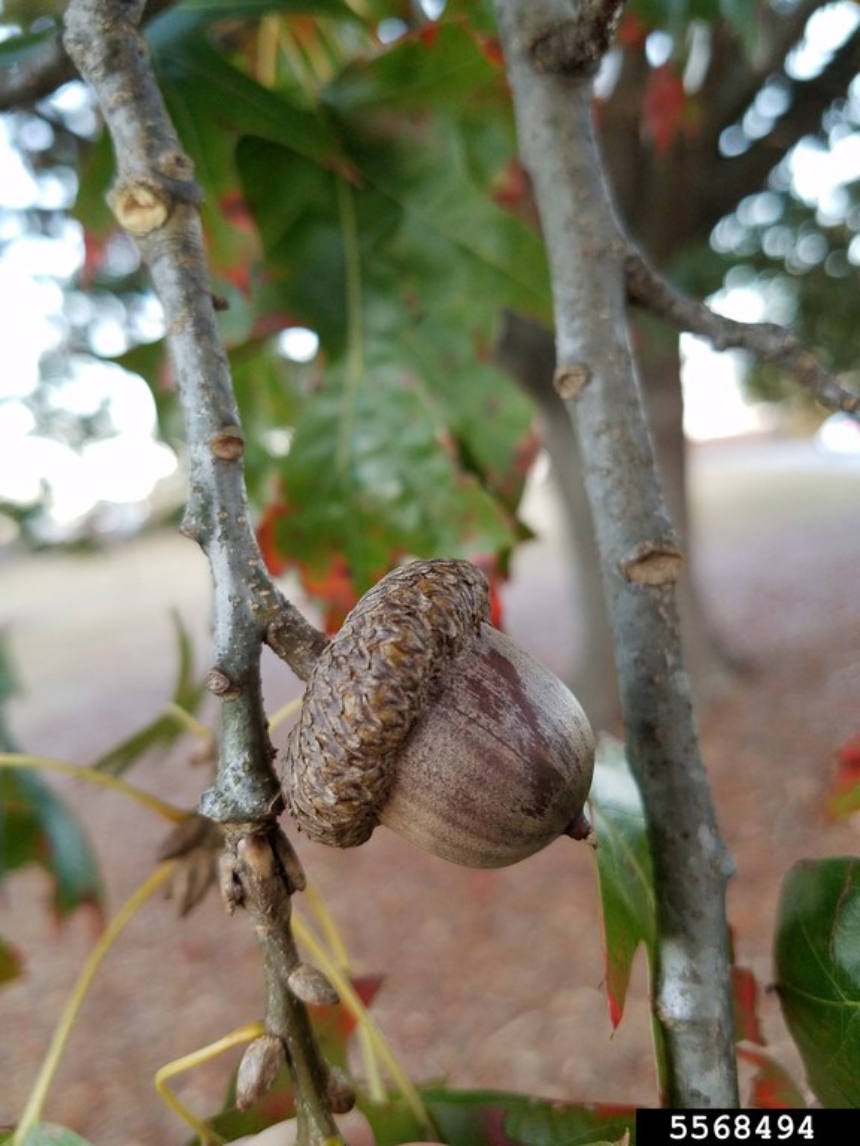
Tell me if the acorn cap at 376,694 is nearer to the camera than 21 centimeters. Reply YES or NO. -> YES
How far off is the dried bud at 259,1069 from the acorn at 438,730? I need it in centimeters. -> about 2.7 centimeters
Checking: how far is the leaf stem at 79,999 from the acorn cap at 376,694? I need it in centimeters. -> about 4.7 centimeters
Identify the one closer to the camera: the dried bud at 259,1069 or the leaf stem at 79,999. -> the dried bud
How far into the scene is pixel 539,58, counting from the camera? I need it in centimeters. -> about 12.9 centimeters
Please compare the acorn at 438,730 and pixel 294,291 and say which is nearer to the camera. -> the acorn at 438,730
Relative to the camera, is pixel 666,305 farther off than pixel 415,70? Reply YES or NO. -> NO
